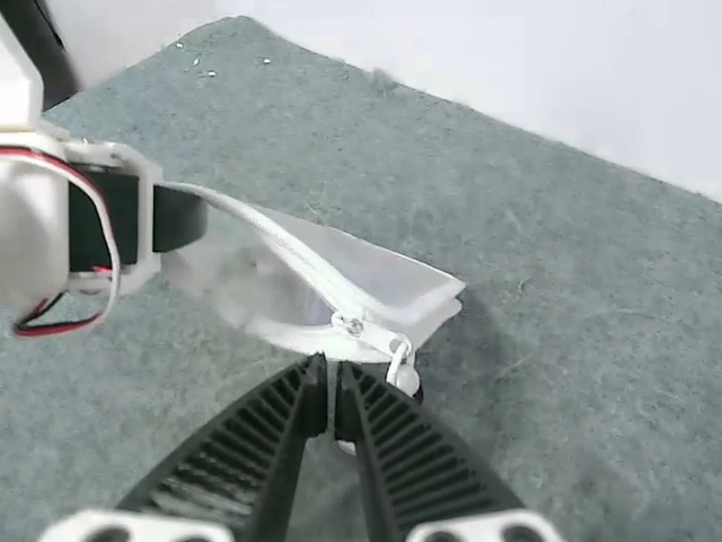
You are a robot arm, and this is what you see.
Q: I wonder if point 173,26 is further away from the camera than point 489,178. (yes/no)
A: yes
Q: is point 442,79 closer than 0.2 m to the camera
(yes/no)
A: no
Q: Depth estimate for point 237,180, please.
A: approx. 0.478 m
